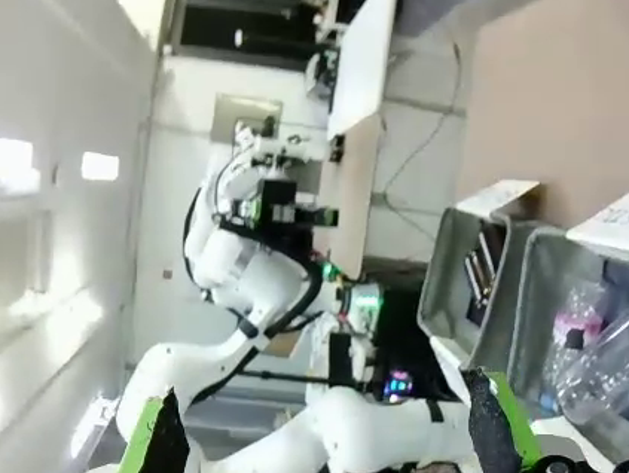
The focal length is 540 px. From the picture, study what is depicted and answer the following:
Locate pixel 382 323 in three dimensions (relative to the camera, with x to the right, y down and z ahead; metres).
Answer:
(0.260, 0.327, 2.029)

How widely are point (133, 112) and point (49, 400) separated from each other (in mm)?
2888

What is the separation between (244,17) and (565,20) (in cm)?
540.7

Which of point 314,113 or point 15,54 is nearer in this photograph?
point 15,54

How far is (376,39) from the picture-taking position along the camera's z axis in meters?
2.092

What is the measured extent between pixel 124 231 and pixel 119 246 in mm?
187

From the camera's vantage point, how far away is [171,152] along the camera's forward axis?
594.8cm

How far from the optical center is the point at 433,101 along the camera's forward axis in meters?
2.702

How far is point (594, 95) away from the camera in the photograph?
641 mm

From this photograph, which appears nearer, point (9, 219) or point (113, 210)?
point (9, 219)

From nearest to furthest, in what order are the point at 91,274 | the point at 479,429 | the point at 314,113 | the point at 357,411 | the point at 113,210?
the point at 479,429 → the point at 357,411 → the point at 91,274 → the point at 113,210 → the point at 314,113

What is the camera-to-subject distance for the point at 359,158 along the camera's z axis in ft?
7.239

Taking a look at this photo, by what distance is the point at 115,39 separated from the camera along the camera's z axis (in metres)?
4.263

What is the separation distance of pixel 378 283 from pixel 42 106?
2534 millimetres

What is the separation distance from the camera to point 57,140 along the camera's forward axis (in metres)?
3.503

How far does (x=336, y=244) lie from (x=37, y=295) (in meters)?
2.264

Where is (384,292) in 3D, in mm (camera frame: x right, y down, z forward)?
(264, 208, 2030)

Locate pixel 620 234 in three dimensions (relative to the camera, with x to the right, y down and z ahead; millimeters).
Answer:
(283, -5, 448)

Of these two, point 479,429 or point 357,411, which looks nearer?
point 479,429

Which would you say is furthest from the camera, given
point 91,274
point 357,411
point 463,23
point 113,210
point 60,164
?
point 113,210

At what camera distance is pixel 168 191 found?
19.524ft

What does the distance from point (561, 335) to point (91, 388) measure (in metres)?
4.679

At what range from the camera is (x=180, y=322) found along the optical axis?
605.8 centimetres
